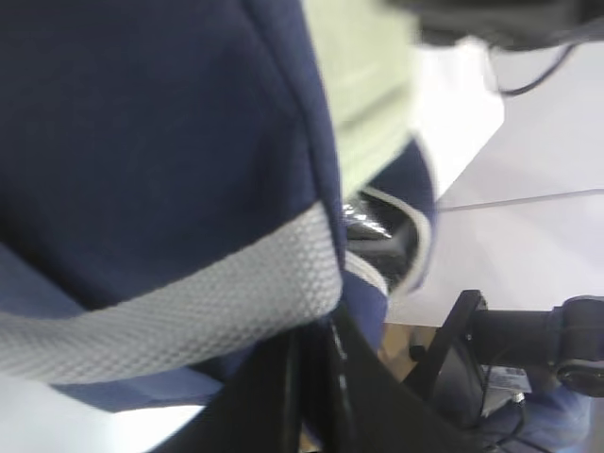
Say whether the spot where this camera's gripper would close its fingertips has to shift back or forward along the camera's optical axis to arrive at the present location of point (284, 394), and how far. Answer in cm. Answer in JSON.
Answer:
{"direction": "back", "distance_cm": 4.4}

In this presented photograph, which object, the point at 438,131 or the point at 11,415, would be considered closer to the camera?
the point at 11,415

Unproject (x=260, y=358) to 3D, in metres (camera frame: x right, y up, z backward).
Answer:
(-0.008, -0.028, -0.087)

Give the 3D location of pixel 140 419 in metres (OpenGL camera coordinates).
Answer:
(-0.096, -0.124, -0.278)

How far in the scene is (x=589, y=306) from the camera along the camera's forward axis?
55.7cm

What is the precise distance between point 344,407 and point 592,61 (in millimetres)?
921

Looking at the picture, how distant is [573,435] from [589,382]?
0.481ft

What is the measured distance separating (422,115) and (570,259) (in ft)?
2.25

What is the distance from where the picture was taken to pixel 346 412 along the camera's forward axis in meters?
0.07

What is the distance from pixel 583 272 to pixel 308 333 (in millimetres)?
1129

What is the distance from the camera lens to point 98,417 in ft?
0.85

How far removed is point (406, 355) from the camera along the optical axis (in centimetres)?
181.7

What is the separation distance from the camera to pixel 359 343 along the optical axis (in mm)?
93

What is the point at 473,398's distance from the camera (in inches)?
23.60

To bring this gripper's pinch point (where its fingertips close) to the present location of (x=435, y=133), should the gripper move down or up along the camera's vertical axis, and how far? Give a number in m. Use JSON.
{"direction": "up", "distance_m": 0.129}

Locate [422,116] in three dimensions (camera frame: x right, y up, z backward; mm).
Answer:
(145, 114, -564)

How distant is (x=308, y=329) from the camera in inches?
3.87

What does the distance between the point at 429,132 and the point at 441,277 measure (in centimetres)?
77.9

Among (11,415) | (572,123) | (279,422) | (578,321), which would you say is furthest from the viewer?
(572,123)

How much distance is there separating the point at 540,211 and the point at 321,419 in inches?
41.10

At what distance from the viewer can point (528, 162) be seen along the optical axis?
95.5 centimetres

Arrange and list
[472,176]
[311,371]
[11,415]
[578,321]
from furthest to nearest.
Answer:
[472,176] → [578,321] → [11,415] → [311,371]

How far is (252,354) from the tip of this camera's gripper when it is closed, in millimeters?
34

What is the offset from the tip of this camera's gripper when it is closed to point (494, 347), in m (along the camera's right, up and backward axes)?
(0.235, -0.138, -0.457)

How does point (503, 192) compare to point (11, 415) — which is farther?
point (503, 192)

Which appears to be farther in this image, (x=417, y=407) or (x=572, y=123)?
(x=572, y=123)

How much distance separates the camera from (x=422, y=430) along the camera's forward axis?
0.213ft
